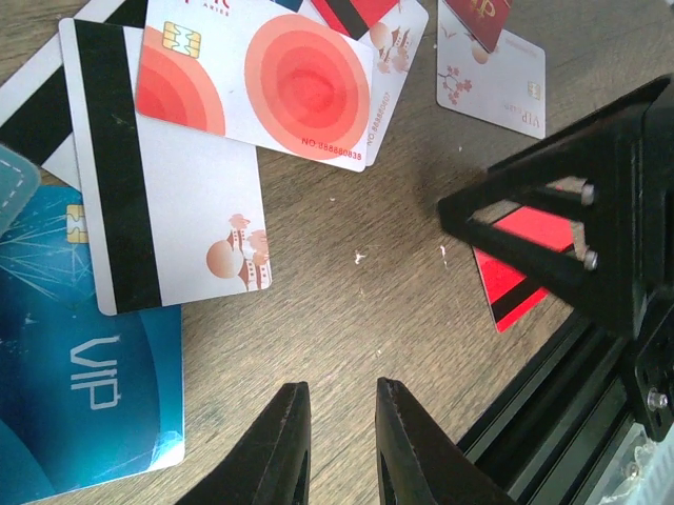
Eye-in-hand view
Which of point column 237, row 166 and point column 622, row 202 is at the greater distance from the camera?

Point column 237, row 166

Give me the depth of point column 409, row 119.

Roughly 18.5 cm

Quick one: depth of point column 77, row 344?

Roughly 11.6 cm

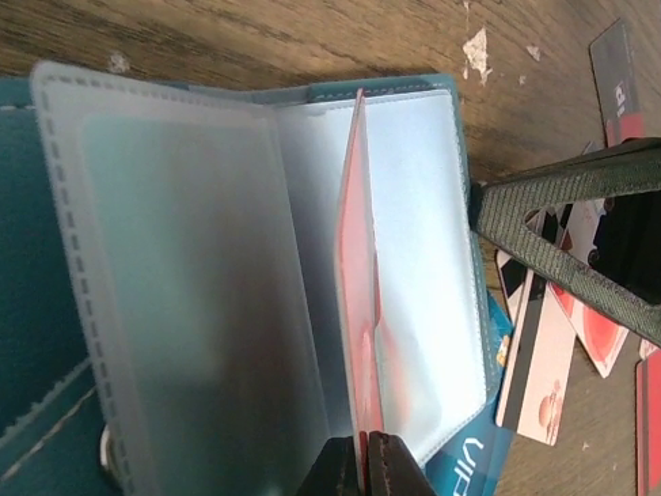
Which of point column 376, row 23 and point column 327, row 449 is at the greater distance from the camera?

Point column 376, row 23

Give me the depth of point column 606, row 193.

Roughly 15.4 cm

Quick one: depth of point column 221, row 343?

Roughly 8.7 cm

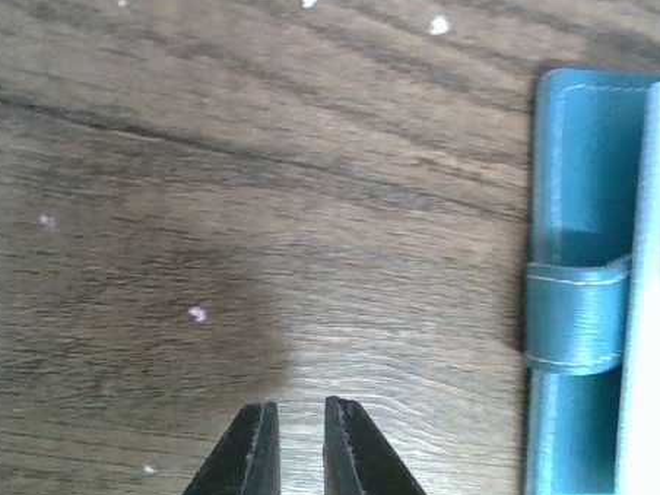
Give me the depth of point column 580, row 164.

Roughly 12.2 cm

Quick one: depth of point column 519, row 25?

Roughly 12.0 cm

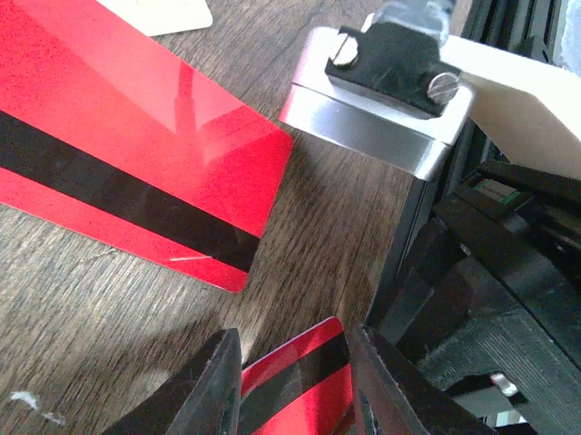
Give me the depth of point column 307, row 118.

Roughly 7.8 cm

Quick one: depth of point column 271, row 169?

Roughly 11.4 cm

